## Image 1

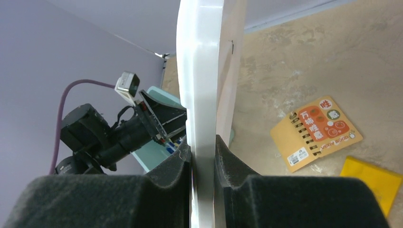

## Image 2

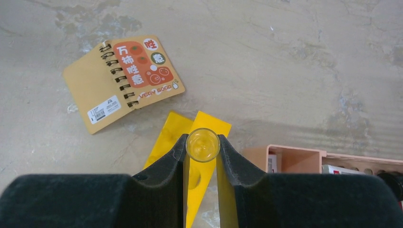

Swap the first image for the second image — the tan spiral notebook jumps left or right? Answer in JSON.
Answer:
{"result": "left"}
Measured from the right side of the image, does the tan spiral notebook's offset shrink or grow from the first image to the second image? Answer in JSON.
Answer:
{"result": "grow"}
